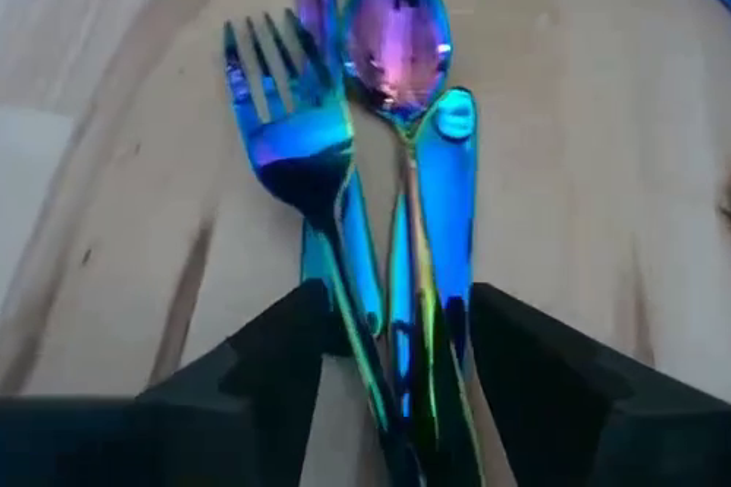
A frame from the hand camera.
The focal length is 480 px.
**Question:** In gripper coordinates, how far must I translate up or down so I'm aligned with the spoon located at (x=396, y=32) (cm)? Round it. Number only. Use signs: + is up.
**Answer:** 6

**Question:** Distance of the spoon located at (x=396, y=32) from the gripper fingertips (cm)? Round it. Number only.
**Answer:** 7

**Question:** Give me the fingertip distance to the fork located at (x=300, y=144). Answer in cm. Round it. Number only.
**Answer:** 4

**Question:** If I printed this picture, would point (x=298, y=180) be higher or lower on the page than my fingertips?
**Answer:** higher

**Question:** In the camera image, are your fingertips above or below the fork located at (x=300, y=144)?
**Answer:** below

